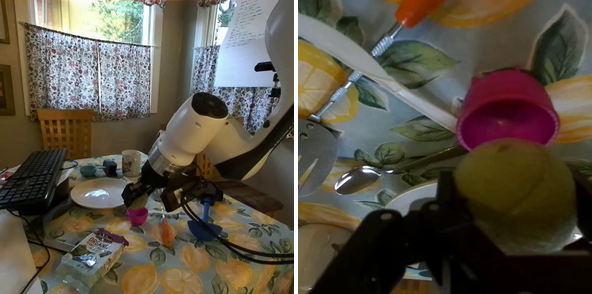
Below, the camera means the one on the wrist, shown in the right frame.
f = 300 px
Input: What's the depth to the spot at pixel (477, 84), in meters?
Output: 0.173m
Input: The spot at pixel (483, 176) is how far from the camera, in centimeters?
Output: 14.6cm
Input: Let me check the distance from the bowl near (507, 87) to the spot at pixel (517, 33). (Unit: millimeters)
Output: 29mm
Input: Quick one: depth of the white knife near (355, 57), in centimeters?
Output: 16.7cm
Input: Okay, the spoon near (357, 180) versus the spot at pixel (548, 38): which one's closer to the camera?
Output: the spot at pixel (548, 38)
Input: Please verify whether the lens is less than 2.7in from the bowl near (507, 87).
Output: no
